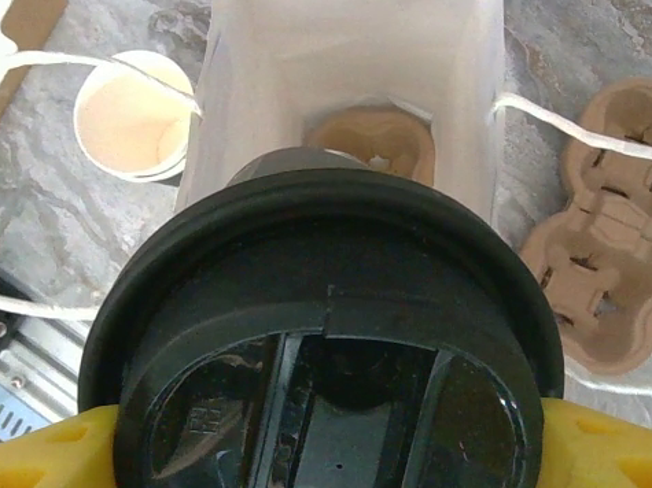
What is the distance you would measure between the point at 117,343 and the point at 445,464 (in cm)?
5.8

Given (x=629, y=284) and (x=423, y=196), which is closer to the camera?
(x=423, y=196)

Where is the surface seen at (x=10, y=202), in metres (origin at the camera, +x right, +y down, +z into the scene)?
(-0.302, -0.040, 0.506)

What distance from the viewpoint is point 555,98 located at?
450 mm

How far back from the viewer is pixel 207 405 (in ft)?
0.265

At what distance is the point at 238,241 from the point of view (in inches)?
3.45

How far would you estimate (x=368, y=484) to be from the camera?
0.285ft

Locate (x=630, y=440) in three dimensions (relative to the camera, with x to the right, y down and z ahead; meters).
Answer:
(0.043, 0.028, 0.076)

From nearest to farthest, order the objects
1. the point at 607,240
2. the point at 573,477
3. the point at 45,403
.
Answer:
1. the point at 573,477
2. the point at 607,240
3. the point at 45,403

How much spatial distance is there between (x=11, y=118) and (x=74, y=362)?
0.802ft

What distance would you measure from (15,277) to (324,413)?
1.667 ft

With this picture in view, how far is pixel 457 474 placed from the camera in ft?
0.283

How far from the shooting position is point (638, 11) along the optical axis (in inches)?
17.61

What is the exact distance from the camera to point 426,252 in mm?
88

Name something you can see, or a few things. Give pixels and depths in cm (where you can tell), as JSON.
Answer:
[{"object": "paper bag", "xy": [352, 26]}, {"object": "takeout coffee", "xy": [323, 300], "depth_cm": 7.2}]

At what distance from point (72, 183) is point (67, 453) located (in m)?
0.479

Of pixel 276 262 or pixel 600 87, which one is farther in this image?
pixel 600 87

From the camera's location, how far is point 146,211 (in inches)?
19.21
